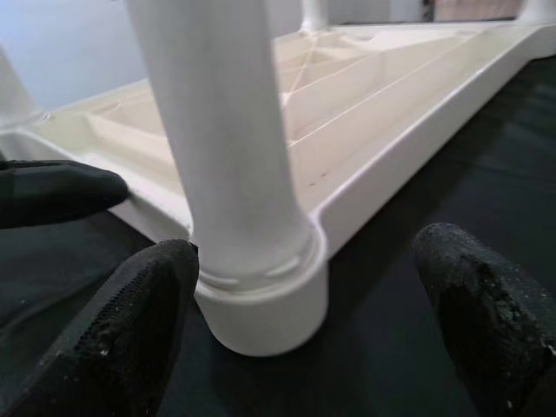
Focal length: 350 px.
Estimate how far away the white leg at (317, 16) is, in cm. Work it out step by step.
Actual size ~ 3.2 cm
Edge pixels: (303, 16), (327, 16)
Size in the image = 327 - 303 = 24 px
Depth = focal length * actual size / size in the image = 350 * 3.2 / 24 = 46.7 cm
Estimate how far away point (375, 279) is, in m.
0.157
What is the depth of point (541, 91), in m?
0.308
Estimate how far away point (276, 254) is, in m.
0.114
